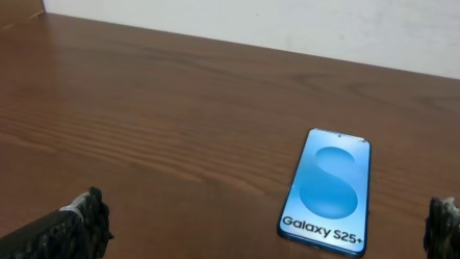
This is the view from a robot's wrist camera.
Quick check: fingertips to the phone, along the approach axis, how far? No need to be exact. Tell me briefly. 164 mm from the fingertips.
Quick one: lateral offset from the jaws to the phone? No need to be exact. Tell me briefly. Around 51 mm to the right.
